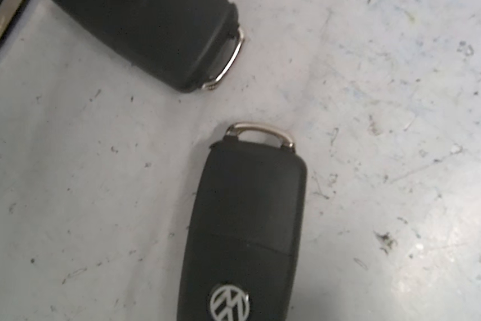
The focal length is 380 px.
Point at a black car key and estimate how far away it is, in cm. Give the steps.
Location: (239, 265)
Opposite edges: (188, 236), (297, 253)
Size in the image = √((297 − 188)² + (253 − 236)²) = 110 px
Real size ≈ 3.2 cm
Depth = focal length × real size ÷ size in the image = 380 × 3.2 ÷ 110 = 11.1 cm
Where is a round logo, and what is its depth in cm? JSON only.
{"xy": [228, 303], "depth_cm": 11.0}
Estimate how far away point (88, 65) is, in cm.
13.1
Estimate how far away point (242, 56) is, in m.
0.12
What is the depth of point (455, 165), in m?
0.12
